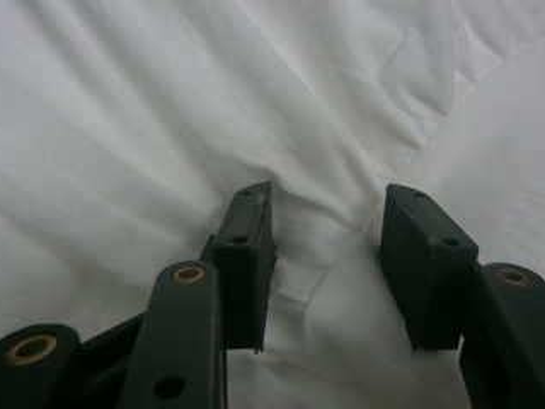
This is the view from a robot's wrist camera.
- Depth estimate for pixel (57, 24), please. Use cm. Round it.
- Roughly 10 centimeters from the viewpoint.
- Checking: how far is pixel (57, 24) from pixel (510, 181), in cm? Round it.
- Close to 18 centimeters.
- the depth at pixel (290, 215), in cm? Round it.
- Depth: 12 centimeters.
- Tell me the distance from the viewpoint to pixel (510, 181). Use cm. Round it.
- About 16 centimeters from the camera.
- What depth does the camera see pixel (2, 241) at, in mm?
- Around 93 millimeters.
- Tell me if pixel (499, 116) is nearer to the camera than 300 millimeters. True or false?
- true
